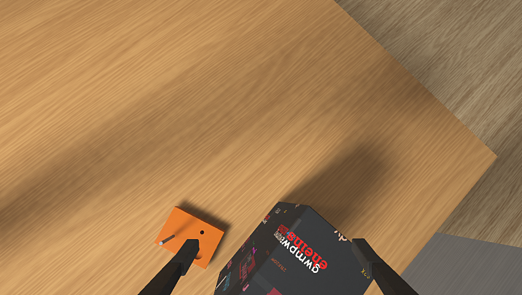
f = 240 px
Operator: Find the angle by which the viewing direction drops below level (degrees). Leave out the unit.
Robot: 78
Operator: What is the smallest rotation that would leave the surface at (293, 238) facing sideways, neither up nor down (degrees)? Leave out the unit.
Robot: 90
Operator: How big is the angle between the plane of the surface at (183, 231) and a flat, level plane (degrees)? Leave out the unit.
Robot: 0
